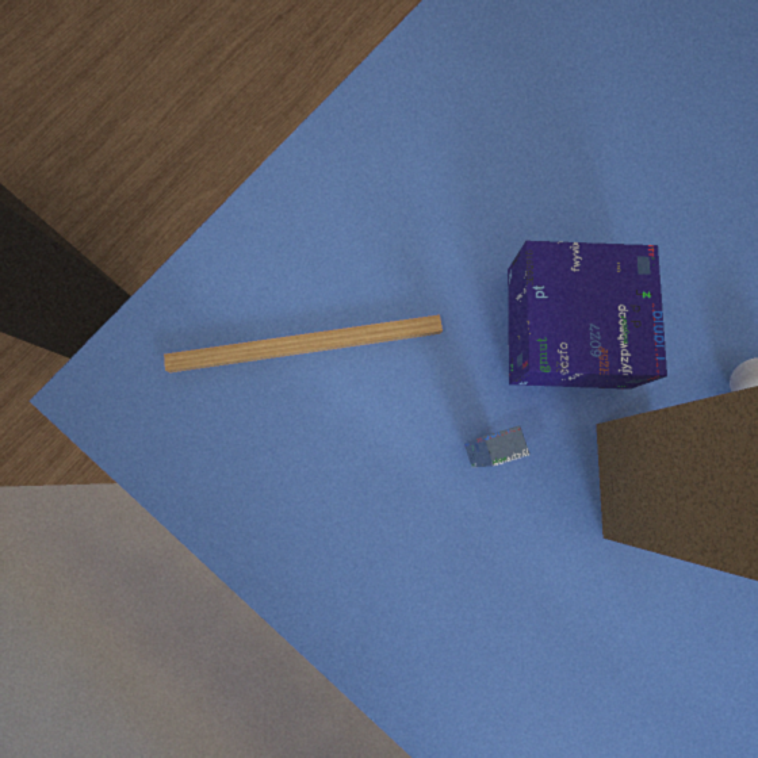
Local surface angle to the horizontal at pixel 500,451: 0 deg
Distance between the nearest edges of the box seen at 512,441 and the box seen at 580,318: 0.046 meters
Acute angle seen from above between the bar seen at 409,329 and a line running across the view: 8 deg
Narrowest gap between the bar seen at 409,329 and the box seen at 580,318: 0.059 meters
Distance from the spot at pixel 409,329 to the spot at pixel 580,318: 0.137 meters
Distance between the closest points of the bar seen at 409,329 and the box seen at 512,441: 0.097 meters
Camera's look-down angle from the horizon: 79 deg
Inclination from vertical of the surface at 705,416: 0 deg
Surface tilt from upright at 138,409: 90 deg
